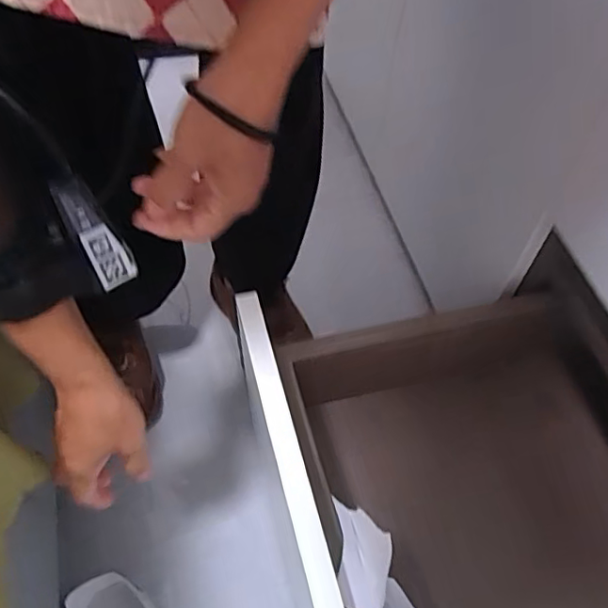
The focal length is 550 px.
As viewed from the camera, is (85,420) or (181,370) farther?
(181,370)

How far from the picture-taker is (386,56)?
740 millimetres

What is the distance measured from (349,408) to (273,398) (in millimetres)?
172

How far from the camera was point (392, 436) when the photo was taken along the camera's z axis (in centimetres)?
54.4

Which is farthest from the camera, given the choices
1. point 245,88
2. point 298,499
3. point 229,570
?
point 229,570

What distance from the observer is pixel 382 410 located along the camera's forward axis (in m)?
0.558

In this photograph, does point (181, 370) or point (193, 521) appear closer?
point (193, 521)

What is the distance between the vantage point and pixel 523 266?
54.1cm

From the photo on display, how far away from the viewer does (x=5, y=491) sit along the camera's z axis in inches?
15.63

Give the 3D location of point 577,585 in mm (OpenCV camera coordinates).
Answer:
(246, 253, 459)

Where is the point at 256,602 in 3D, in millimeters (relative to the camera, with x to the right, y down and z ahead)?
(-50, 321, 558)

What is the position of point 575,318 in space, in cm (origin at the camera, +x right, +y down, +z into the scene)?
(25.0, 1.5, 49.8)

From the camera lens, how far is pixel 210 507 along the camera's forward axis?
61.6cm

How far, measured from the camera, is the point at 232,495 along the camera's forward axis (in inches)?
24.80

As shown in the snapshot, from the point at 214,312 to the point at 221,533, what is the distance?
1.009 ft

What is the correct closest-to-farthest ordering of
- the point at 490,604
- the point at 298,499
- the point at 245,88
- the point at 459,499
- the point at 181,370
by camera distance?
the point at 245,88 < the point at 298,499 < the point at 490,604 < the point at 459,499 < the point at 181,370

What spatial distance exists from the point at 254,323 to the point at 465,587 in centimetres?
29.8

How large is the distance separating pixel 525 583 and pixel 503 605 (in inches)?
1.15

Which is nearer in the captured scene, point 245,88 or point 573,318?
point 245,88

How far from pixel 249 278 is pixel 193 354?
0.160 metres

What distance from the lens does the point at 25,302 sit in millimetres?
321

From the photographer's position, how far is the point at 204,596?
554 mm

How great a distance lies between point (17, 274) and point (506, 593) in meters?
0.455
